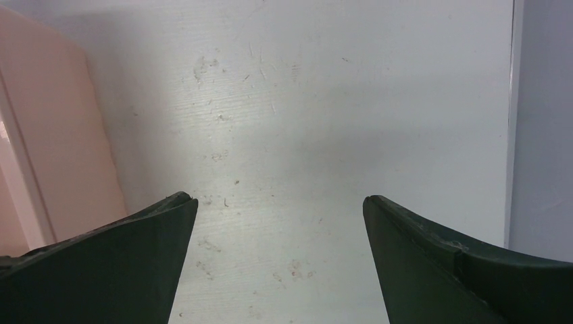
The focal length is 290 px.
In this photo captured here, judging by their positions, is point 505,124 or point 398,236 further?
point 505,124

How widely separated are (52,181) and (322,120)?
9.62 inches

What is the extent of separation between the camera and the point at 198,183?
0.331 metres

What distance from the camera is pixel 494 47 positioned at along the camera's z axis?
0.310 meters

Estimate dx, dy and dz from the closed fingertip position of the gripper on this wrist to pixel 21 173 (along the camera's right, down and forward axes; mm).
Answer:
(-160, -11, 31)

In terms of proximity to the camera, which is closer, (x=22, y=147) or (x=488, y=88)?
(x=22, y=147)

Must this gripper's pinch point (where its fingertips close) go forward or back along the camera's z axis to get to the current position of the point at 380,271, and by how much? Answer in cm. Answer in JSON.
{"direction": "back", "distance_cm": 2.4}

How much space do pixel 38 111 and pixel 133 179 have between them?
5.21 inches

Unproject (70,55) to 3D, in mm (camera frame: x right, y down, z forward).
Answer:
(-201, -100, 272)

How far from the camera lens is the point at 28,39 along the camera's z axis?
21.5cm

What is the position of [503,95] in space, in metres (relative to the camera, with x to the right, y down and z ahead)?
(0.243, -0.073, 0.320)

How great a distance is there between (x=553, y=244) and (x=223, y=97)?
16.84 inches

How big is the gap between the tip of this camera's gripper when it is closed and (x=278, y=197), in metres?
0.188

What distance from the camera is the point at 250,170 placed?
32.9 centimetres

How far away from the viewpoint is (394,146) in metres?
0.328

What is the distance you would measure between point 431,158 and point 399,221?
0.260m

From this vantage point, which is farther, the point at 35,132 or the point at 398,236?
the point at 35,132

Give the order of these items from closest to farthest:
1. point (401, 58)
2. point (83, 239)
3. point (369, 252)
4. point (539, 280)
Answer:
point (539, 280) → point (83, 239) → point (401, 58) → point (369, 252)

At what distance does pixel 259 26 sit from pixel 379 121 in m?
0.163

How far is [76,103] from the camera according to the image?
0.264 m

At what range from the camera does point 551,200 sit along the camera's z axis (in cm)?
34.1

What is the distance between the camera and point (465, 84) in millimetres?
317

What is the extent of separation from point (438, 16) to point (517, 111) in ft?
0.459

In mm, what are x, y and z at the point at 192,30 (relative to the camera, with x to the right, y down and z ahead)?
(-95, -135, 300)

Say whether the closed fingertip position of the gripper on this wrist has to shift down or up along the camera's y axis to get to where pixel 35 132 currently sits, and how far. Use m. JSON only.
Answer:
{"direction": "up", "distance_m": 0.038}

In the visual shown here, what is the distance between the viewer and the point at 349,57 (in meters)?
0.309

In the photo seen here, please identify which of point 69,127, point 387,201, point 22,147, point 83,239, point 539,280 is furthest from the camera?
point 69,127
